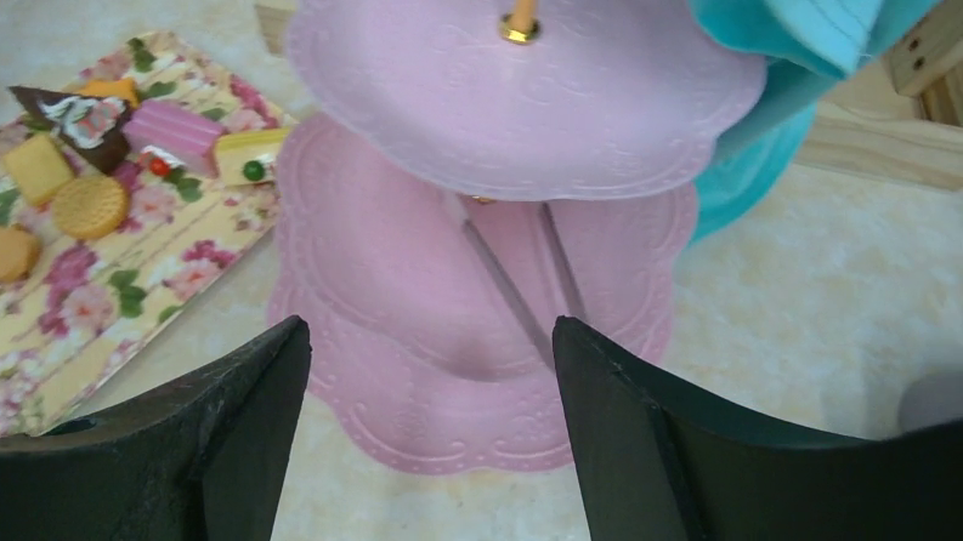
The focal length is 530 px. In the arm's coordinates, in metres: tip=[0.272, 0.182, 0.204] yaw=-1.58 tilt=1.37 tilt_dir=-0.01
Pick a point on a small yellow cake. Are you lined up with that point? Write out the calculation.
Small yellow cake: at (34, 161)
Spot straight below the gripper: (430, 438)
Gap right in the image ≈ -0.288 m
Gap up in the image ≈ 0.183 m
Image right, in the arm's axes = (cos(yaw), sin(yaw)) = (cos(-1.58), sin(-1.58)) = (-0.009, -1.000)
Image up, in the arm's axes = (-sin(yaw), cos(yaw)) = (1.000, -0.009)
Move = gap right × image right + gap up × image up = -0.288 × (-0.009, -1.000) + 0.183 × (1.000, -0.009) = (0.186, 0.286) m
New position = tip + move = (0.272, 0.182) + (0.186, 0.286) = (0.458, 0.468) m
Length of the move = √(0.186² + 0.286²) = 0.341 m
Lined up (within 0.02 m)? 0.341 ≥ 0.02, so no
